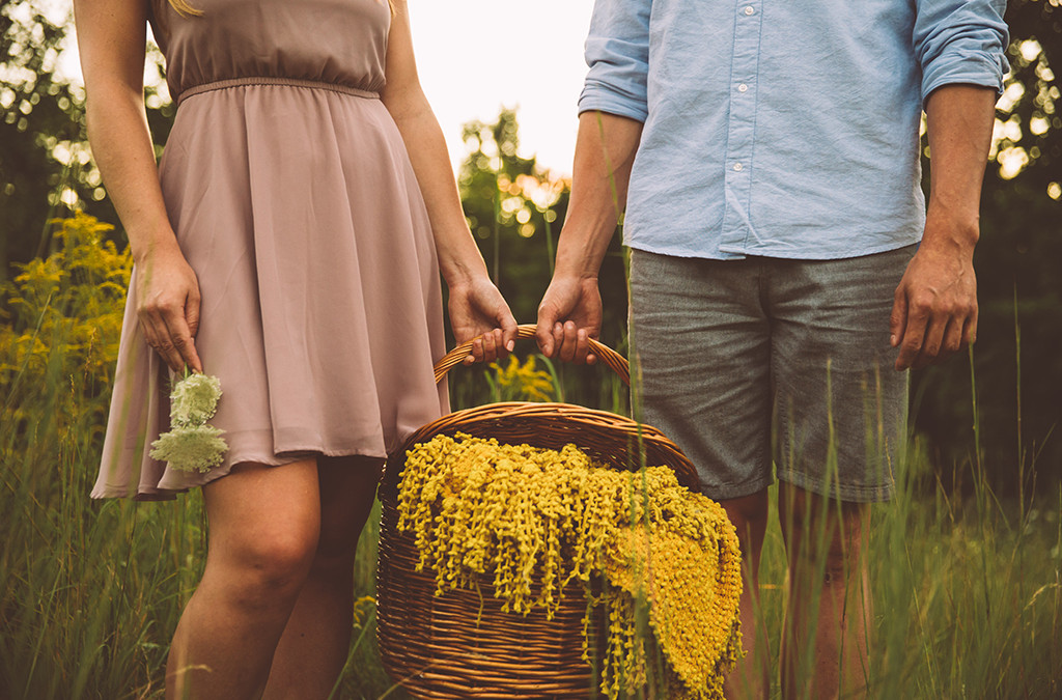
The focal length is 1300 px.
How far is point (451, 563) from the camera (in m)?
1.925
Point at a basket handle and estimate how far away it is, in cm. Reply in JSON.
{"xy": [525, 334], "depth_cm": 230.9}
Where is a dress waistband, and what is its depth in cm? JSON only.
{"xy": [275, 81], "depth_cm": 210.8}
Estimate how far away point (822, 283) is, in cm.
215.2
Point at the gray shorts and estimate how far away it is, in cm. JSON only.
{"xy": [772, 368], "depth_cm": 227.2}
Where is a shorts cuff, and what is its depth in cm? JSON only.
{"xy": [839, 488], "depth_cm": 210.1}
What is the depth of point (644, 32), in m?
2.411
